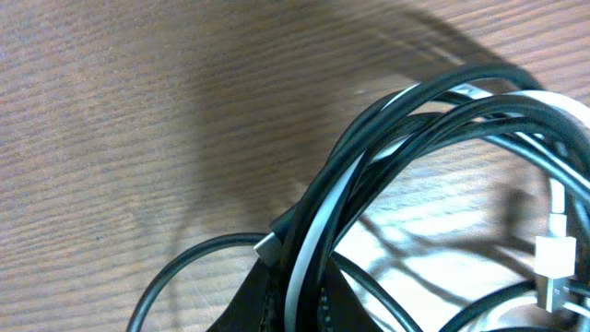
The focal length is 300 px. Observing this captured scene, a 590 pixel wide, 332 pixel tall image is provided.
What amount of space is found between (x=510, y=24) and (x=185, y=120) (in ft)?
0.445

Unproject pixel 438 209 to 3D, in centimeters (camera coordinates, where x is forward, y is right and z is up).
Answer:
(12.8, 6.0, -1.9)

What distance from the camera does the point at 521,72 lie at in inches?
4.53

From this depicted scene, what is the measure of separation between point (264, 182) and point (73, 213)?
91mm

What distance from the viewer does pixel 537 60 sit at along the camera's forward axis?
117 millimetres

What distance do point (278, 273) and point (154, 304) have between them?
0.095 metres

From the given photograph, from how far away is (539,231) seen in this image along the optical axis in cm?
12.7

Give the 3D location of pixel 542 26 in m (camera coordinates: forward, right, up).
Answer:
(0.115, 0.095, 0.054)

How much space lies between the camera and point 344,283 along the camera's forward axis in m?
0.074

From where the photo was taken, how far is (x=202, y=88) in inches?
4.93

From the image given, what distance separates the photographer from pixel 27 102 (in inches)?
5.13

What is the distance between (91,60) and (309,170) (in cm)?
10.4

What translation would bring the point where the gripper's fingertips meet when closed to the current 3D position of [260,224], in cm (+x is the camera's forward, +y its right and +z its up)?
(3.8, -1.5, 0.8)

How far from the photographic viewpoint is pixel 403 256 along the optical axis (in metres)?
0.132

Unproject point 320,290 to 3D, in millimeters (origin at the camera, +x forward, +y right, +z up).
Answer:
(79, 6, -33)

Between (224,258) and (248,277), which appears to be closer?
(248,277)

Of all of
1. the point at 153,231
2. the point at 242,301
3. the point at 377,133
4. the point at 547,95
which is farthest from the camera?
the point at 153,231

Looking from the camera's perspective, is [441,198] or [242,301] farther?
[441,198]

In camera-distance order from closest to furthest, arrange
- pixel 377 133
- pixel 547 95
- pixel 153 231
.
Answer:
pixel 377 133 → pixel 547 95 → pixel 153 231

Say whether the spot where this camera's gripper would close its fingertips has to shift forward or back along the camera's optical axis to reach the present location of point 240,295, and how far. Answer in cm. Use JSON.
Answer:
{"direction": "back", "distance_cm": 2.7}

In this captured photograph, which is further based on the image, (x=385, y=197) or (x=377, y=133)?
(x=385, y=197)

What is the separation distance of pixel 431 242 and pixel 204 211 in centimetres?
10.1

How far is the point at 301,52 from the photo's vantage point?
121 mm

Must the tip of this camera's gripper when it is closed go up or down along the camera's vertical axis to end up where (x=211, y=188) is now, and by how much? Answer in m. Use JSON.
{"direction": "up", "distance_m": 0.024}

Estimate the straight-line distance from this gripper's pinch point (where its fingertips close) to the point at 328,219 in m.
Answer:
0.026

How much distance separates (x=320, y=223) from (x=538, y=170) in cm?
10.4

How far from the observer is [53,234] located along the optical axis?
0.139 metres
